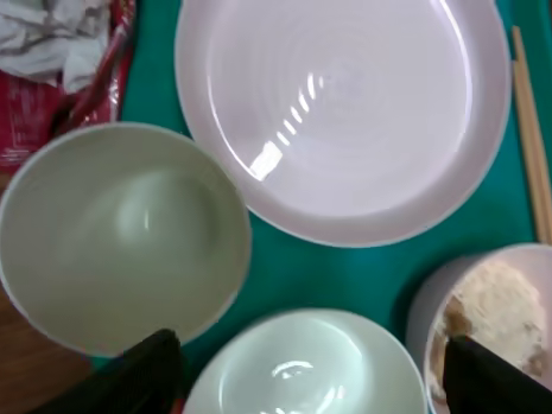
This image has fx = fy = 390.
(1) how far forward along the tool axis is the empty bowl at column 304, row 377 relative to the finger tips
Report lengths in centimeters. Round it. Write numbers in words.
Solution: nine centimetres
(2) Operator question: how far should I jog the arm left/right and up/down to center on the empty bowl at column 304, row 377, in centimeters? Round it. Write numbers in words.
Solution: left: one centimetre / down: eleven centimetres
